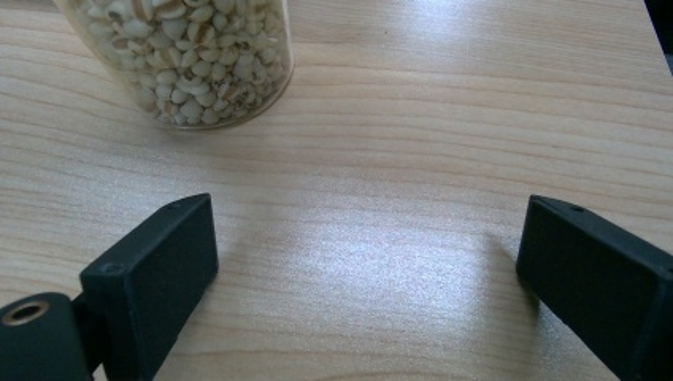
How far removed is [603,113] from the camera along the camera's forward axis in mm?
127

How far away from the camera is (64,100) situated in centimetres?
13.0

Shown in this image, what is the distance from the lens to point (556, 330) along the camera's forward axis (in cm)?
9.2

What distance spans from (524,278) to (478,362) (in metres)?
0.026

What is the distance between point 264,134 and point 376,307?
2.73 inches

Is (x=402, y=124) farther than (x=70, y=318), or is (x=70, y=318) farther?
(x=402, y=124)

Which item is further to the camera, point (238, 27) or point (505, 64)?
point (505, 64)

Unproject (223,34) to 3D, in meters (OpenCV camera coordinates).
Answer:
(-0.031, -0.043, 0.095)

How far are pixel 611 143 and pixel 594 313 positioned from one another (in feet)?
0.273

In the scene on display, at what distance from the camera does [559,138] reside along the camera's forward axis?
0.398ft

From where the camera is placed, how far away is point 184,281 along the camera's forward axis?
73 millimetres

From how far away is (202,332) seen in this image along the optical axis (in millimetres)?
92

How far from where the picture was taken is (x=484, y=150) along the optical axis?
4.70 inches

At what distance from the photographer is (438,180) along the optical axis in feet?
0.373

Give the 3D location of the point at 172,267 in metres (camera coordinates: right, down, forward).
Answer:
(-0.033, 0.015, 0.069)

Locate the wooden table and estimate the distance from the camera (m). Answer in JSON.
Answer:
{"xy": [397, 159], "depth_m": 0.117}

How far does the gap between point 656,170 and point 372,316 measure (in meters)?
0.108
